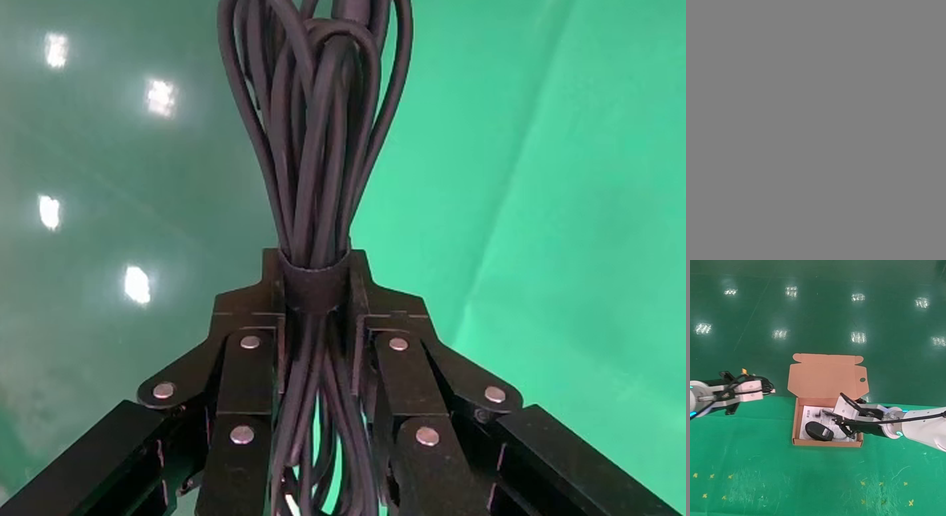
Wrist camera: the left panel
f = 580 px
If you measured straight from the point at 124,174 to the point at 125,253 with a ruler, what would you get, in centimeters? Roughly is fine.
8 centimeters.
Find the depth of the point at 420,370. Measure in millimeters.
115 millimeters.
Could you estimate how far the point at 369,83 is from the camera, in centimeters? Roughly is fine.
13 centimeters.
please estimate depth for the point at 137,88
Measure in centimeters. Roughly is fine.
48 centimeters.
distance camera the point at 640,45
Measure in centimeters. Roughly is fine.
28 centimeters.
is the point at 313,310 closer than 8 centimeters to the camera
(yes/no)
No.
